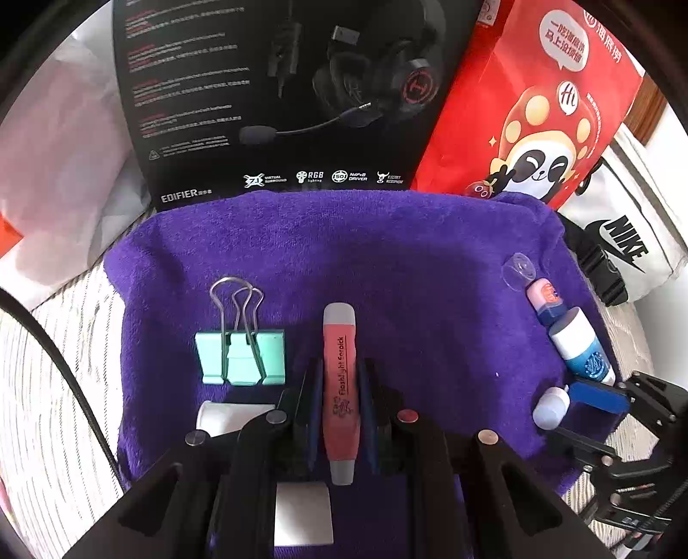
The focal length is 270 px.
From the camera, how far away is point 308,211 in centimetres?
14.2

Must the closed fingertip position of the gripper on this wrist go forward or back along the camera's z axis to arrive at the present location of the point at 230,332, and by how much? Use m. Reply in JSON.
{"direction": "back", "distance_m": 0.021}

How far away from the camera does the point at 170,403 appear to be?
9.3 cm

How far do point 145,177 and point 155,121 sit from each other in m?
0.04

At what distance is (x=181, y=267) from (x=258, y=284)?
0.05 m

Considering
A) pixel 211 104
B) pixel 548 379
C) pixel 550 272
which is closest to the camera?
pixel 211 104

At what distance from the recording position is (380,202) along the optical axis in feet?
0.50

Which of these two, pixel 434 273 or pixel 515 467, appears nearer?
pixel 515 467

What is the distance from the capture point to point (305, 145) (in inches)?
5.98

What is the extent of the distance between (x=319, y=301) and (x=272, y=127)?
0.367 ft

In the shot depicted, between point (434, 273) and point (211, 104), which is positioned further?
point (434, 273)

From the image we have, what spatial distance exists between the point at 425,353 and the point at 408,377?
18 mm

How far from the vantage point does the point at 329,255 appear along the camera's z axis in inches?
6.19

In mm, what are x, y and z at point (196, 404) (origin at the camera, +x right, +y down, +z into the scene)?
(-69, 51, 107)

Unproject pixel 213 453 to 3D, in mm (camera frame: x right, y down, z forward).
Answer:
(-39, 47, 64)

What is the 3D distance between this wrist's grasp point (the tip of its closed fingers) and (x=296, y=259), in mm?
66

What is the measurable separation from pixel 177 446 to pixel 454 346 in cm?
14.8

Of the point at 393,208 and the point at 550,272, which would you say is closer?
the point at 393,208

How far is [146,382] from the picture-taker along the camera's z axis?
86 millimetres

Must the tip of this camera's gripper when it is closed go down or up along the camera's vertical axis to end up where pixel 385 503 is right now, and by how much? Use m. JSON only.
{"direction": "down", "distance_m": 0.067}

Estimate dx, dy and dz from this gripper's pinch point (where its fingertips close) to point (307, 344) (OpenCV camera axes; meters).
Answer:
(-0.016, -0.011, 0.003)

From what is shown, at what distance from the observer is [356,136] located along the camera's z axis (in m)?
0.15

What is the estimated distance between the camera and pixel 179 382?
0.339ft

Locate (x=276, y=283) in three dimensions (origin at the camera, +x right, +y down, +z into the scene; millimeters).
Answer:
(-36, -8, 147)

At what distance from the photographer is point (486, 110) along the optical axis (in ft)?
0.42

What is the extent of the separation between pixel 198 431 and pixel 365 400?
59 mm

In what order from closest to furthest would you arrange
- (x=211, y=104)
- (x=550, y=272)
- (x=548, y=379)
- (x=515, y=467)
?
(x=515, y=467) → (x=211, y=104) → (x=548, y=379) → (x=550, y=272)
